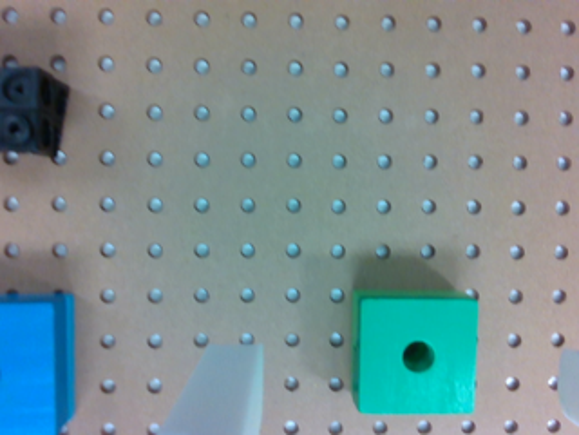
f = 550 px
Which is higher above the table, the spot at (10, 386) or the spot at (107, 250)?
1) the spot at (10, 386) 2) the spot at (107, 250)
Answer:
1
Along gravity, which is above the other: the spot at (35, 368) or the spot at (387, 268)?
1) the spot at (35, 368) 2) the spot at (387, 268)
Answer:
1
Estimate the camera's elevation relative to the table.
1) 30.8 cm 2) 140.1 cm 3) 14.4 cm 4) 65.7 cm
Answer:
1
